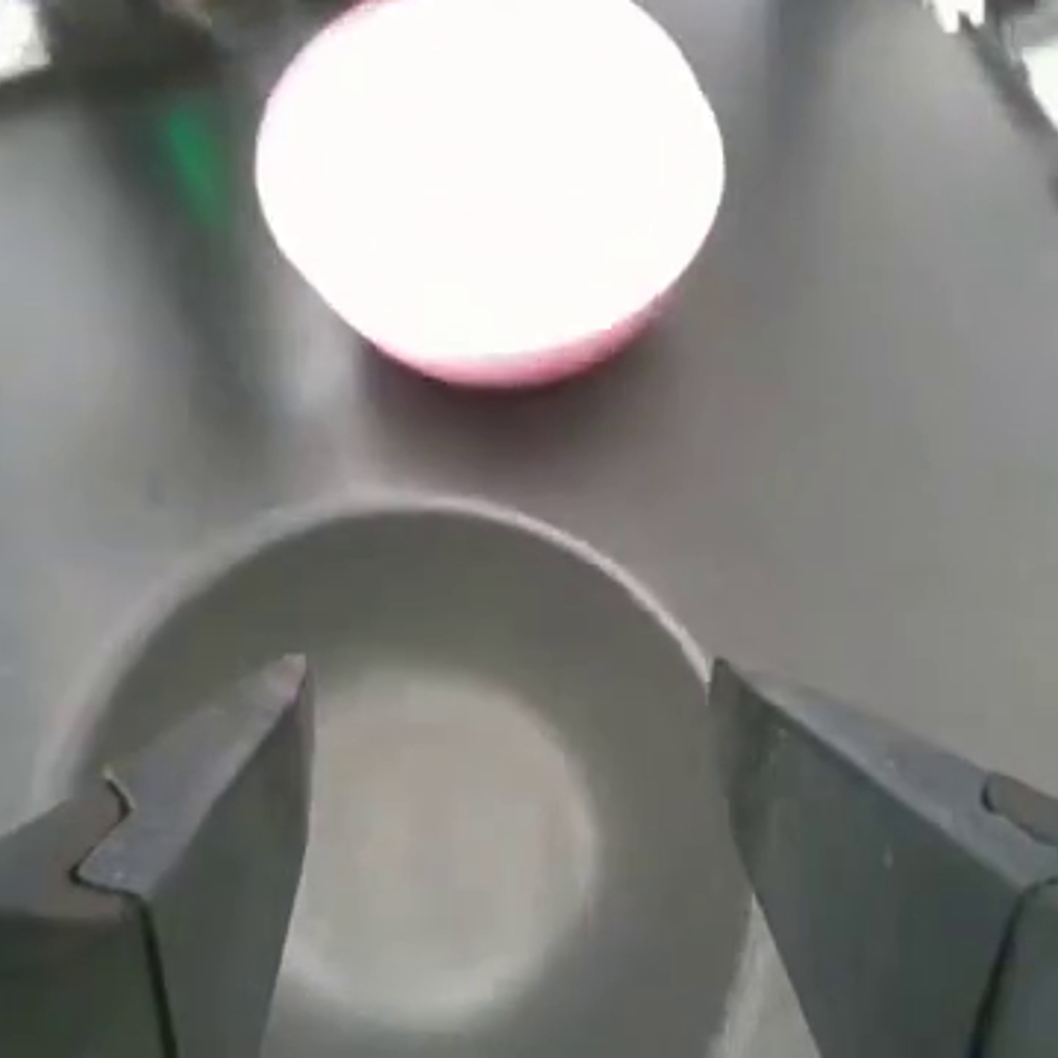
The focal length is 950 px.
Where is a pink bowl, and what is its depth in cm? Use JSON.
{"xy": [492, 157], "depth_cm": 37.2}
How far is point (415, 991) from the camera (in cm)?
26.3
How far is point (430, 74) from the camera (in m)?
0.359
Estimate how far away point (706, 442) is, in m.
0.360
